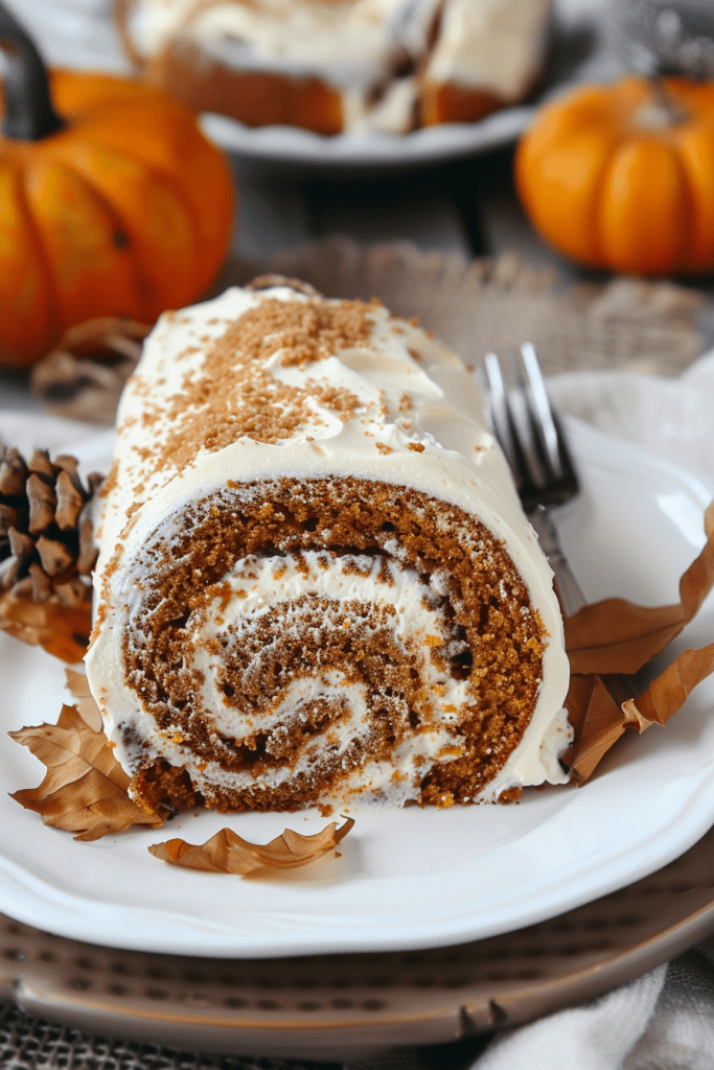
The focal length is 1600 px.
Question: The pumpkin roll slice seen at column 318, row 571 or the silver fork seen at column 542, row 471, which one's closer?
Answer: pumpkin roll slice

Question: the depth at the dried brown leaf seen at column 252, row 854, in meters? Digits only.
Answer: 0.300

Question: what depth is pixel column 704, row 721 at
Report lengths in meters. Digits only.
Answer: 0.316

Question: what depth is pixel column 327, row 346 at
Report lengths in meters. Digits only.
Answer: 0.332

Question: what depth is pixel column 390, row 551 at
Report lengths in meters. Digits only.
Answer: 0.311

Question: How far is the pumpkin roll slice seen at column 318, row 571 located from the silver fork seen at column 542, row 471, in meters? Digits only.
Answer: 0.096

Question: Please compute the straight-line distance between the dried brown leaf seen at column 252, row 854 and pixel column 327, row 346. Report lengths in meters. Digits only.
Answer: 0.105

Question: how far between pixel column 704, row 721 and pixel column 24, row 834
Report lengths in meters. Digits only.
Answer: 0.134

